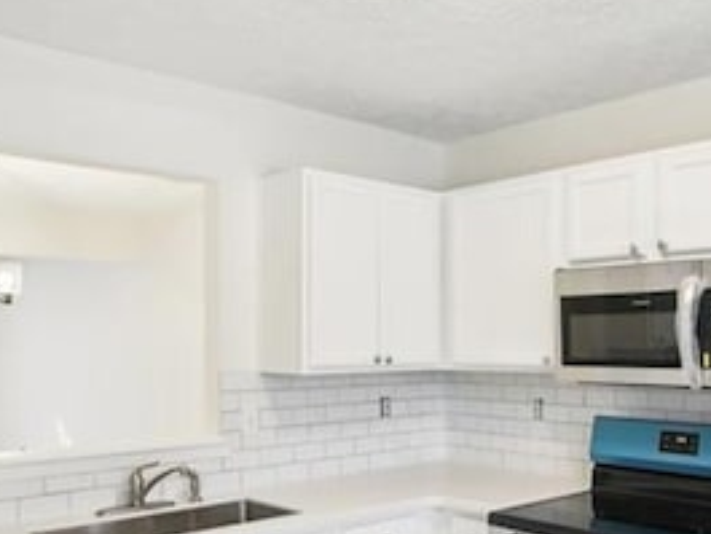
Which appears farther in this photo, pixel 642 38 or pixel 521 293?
pixel 521 293

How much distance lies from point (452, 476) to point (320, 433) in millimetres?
617

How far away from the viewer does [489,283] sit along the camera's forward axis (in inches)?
136

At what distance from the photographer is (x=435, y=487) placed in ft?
10.8

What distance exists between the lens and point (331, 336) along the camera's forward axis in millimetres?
3341

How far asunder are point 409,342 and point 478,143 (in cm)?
115

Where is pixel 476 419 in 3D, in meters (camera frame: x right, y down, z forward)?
(0.61, 0.77, 3.96)

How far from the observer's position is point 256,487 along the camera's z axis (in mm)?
3392

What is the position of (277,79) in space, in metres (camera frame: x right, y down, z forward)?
(-0.28, -0.72, 3.32)

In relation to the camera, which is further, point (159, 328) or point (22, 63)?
point (159, 328)

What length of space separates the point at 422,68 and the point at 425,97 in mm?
382

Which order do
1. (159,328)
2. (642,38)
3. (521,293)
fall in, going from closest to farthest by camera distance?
(642,38) → (521,293) → (159,328)

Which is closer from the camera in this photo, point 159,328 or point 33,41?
point 33,41

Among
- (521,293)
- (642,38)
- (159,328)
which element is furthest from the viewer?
(159,328)

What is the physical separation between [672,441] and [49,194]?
3.44 metres

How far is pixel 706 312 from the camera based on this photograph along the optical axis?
2.51 meters

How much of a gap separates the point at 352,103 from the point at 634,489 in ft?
6.54

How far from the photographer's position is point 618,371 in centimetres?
278

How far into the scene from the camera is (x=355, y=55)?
2983mm

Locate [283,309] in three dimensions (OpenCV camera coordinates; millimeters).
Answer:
(-273, 182, 3369)

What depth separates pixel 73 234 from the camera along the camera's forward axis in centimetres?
474

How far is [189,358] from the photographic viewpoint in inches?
147

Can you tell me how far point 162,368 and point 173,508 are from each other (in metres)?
1.19
